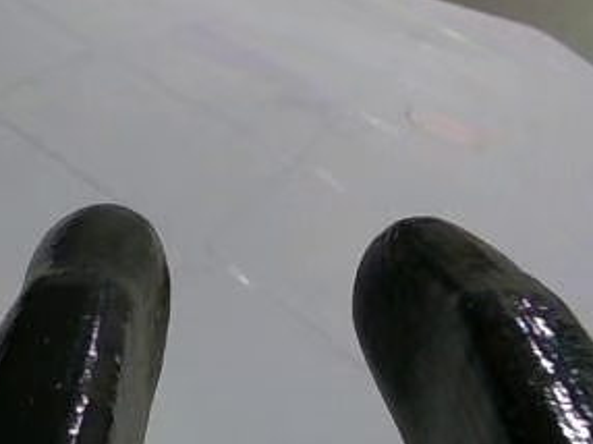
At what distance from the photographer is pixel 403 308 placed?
3.70 inches

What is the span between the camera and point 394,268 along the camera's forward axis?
97 mm

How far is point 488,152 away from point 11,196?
12.77 inches

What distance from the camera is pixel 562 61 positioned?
2.846 feet

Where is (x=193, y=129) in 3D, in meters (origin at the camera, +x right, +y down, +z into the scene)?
(-0.048, -0.043, 0.386)

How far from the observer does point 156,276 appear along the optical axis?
94 millimetres

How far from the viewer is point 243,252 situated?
30.8 cm

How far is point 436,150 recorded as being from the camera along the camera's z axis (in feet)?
1.60

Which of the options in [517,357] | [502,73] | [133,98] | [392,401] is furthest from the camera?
[502,73]

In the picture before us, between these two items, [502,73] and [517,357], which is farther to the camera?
[502,73]

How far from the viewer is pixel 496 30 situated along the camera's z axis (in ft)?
2.87

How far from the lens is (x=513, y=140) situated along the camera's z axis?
1.851ft

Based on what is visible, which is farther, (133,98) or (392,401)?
(133,98)

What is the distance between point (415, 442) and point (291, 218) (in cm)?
25.3

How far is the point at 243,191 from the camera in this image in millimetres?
350

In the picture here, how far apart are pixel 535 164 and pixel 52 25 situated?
30.4 centimetres

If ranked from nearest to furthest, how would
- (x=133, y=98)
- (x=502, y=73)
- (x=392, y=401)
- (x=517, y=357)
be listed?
1. (x=517, y=357)
2. (x=392, y=401)
3. (x=133, y=98)
4. (x=502, y=73)

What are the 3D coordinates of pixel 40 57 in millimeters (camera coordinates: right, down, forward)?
(-123, -79, 391)

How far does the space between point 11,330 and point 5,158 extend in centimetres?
24.4

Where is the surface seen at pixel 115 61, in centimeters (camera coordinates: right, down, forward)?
(-9.3, -8.3, 42.2)

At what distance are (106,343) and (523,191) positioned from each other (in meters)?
0.44

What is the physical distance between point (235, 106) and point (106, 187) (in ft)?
0.45
